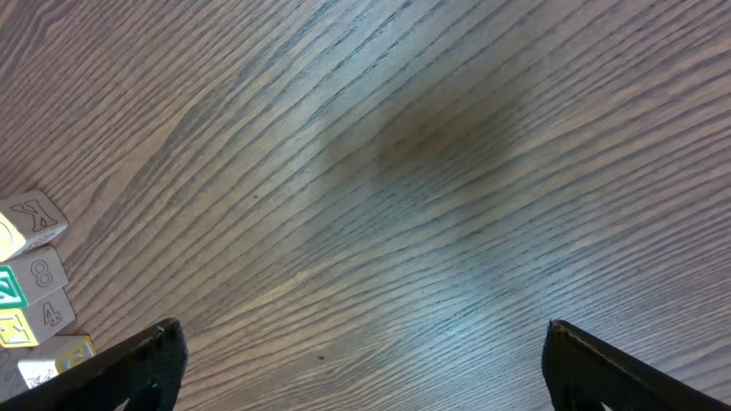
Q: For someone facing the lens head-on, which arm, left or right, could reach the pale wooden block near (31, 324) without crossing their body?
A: right
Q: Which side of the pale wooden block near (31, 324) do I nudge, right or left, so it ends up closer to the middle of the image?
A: left
